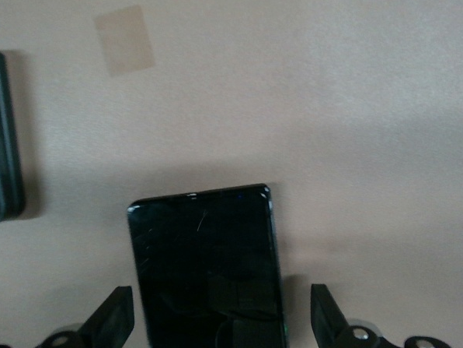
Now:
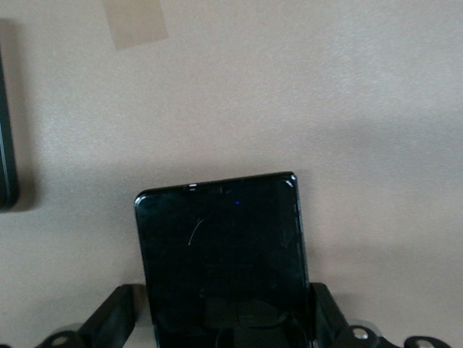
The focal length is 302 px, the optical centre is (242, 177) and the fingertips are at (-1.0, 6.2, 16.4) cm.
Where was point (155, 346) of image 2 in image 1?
[147, 343]
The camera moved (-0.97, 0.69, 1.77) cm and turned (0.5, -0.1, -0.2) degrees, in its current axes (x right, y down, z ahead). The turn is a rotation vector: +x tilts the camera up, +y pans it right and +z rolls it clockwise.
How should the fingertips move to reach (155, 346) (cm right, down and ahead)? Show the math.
In image 1: (147, 343)
Lens distortion: small
With the camera's turn undone = (147, 343) rotated by (-0.5, 0.1, 0.2) degrees = (147, 346)
Parallax in x = 147 - 155 = -8 px, too small to triangulate
Depth ~ 14.4 cm
Right of the camera = (x - centre x) * depth / focal length = (155 - 242) * 14.4 / 302 = -4.1 cm
Down from the camera = (y - centre y) * depth / focal length = (346 - 177) * 14.4 / 302 = 8.1 cm
Offset = (right, down, depth) - fingertips = (-4.1, 8.1, 14.4) - (-1.0, 6.2, 16.4) = (-3.1, 1.9, -2.0) cm
If I closed now, would that point be between the fingertips? maybe
